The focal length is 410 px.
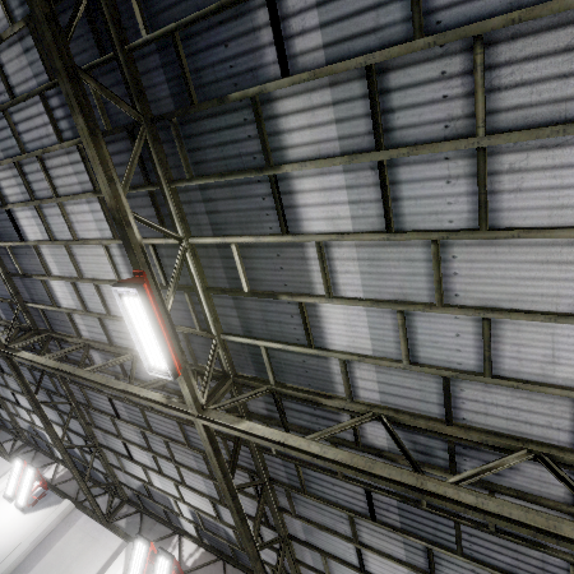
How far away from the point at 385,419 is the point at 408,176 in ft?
11.5

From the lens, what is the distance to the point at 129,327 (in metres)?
5.95

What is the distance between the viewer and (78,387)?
1233 centimetres

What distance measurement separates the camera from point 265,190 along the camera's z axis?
5.46 metres

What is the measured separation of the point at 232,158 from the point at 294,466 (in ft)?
20.2

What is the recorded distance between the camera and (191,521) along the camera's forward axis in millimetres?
12756

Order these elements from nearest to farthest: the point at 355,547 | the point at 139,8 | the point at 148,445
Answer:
the point at 139,8 → the point at 355,547 → the point at 148,445

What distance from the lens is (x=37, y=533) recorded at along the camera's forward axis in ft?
46.3

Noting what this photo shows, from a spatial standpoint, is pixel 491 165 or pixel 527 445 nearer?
pixel 491 165

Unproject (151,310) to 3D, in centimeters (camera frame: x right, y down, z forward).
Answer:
(-193, 33, 560)

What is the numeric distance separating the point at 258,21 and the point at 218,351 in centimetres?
523

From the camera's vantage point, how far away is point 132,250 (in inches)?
221

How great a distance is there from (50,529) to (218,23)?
17.2 metres

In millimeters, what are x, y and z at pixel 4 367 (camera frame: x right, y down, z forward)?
(-11334, 3238, 15418)

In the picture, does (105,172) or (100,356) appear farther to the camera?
(100,356)

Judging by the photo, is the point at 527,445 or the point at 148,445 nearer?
the point at 527,445

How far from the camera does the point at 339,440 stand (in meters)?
7.21

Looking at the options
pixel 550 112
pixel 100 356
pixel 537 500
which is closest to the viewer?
pixel 550 112

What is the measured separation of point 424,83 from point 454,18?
1.81ft

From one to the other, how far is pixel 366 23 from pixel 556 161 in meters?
2.17

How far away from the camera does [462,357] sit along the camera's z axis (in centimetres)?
533

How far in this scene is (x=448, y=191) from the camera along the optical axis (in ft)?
14.5

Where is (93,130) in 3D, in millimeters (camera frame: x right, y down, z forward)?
(-2499, -2017, 4965)
